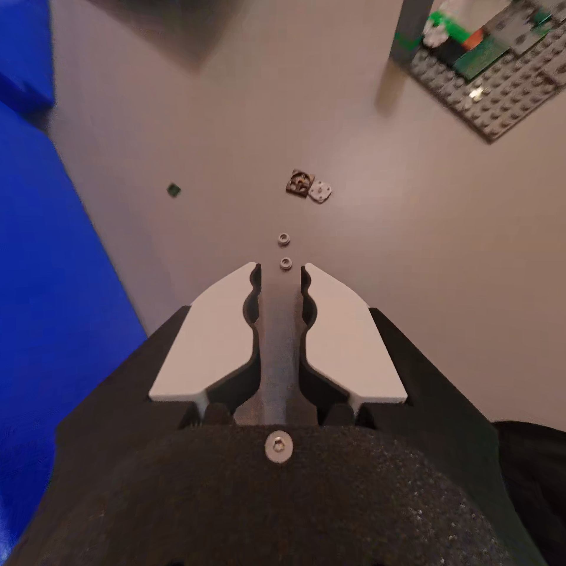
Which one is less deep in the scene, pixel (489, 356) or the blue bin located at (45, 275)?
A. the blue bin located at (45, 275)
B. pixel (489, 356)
A
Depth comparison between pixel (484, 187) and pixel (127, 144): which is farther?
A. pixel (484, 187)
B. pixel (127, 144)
B
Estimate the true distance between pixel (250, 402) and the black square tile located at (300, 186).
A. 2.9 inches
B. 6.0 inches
B
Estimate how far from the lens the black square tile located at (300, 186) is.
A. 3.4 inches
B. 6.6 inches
B
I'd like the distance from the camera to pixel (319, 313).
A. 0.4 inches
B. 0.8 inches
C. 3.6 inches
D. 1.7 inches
C
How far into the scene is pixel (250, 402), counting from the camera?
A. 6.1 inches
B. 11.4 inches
A
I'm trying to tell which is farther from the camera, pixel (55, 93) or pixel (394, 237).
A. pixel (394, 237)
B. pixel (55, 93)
B
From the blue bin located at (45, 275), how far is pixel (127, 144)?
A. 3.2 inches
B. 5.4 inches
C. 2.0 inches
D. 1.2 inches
B
